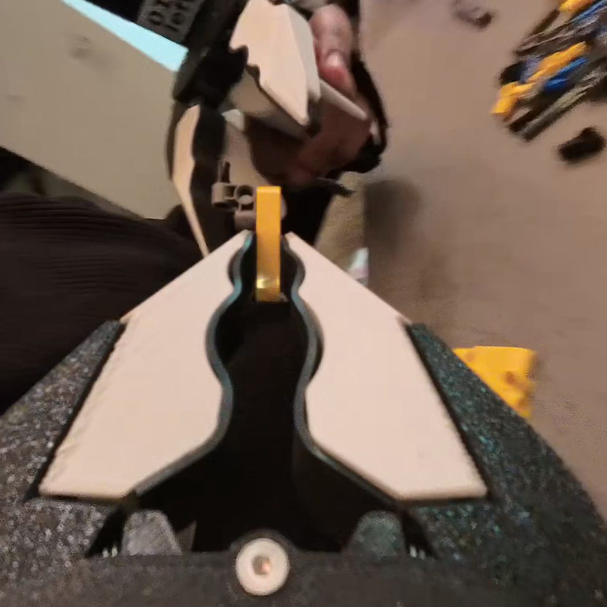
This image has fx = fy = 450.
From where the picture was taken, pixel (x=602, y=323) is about 6.2 inches away.
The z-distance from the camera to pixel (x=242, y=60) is 8.6 inches.
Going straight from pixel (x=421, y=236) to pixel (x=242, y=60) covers 5.2 inches.
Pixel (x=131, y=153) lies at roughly 149.0 inches from the camera.
